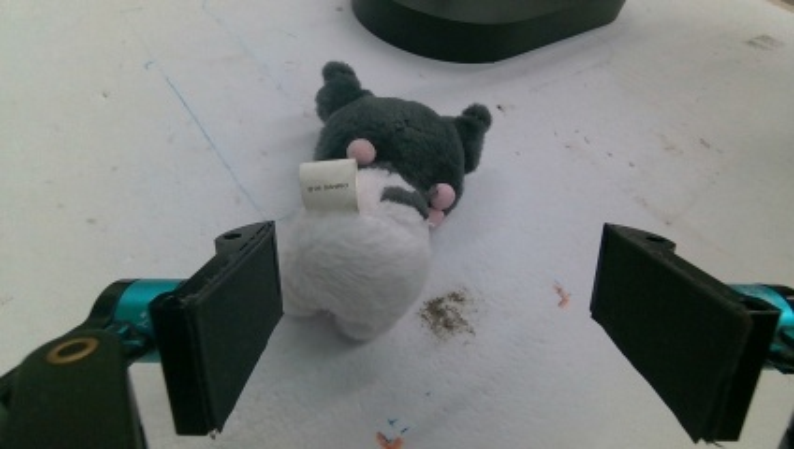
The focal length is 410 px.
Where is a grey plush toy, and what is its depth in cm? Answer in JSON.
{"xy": [390, 133], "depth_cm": 15.3}
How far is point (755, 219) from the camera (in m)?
0.236
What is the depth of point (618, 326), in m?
0.092
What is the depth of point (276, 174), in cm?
20.4
